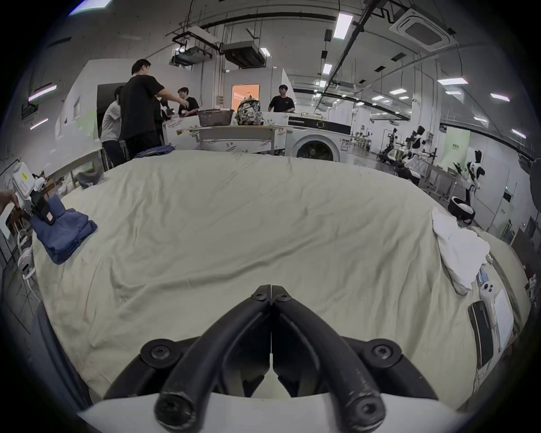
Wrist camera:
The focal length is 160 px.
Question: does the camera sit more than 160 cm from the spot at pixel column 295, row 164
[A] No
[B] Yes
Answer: A

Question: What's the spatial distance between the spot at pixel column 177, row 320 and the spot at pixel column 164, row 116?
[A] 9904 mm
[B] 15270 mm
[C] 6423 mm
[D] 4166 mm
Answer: D

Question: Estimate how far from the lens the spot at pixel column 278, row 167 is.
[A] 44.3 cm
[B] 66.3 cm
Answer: B

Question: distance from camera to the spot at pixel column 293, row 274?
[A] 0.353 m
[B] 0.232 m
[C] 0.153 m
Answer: B

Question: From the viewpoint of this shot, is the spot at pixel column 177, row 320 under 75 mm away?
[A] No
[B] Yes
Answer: A

